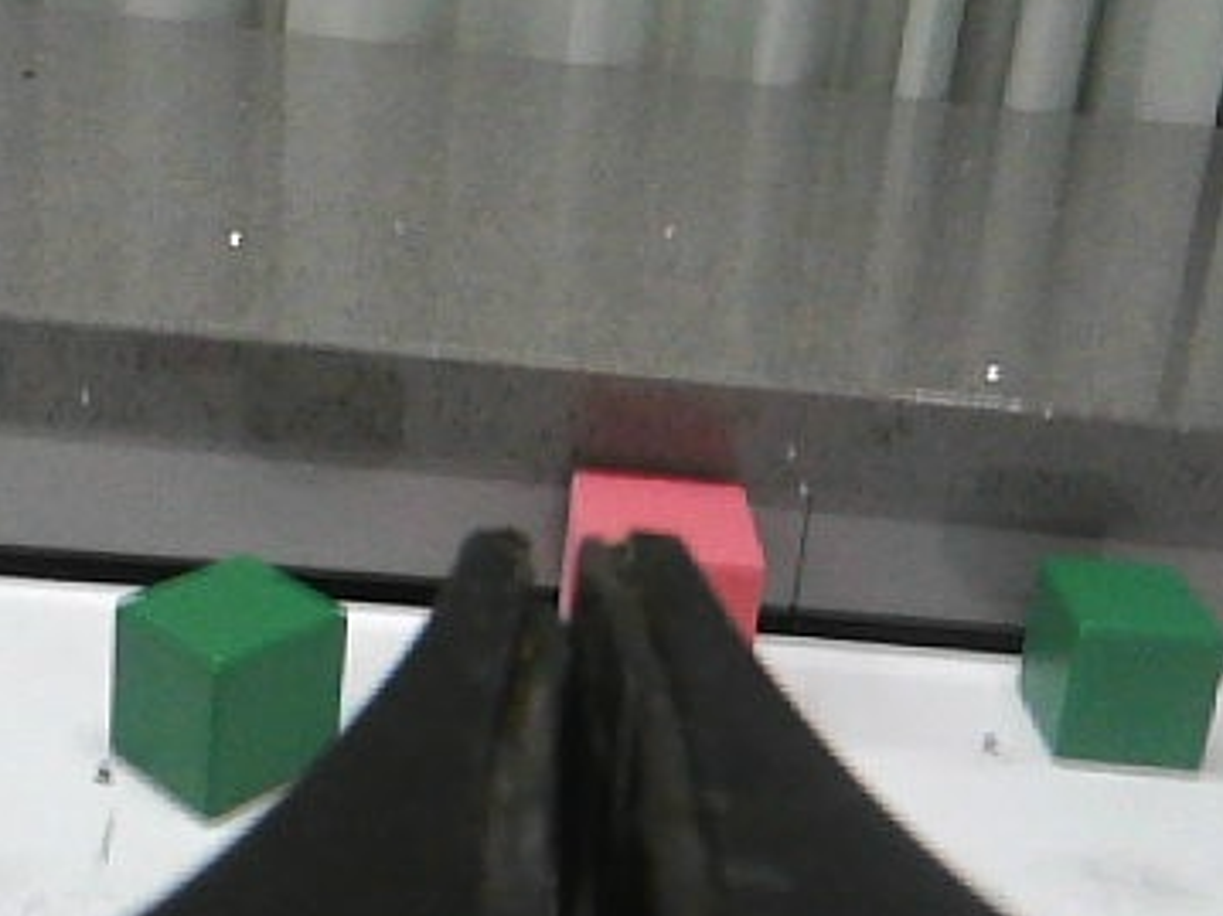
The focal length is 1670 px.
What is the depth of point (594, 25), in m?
1.170
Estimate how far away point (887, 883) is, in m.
0.076
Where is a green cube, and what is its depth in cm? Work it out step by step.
Pixel: (229, 652)
Edge pixels: (228, 560), (228, 808)
Apparent span = 808 - 560 = 248 px
Real span ≈ 7.2 cm
Distance = focal length × real span / apparent span = 1670 × 7.2 / 248 = 48.5 cm
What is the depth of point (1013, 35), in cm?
120.6
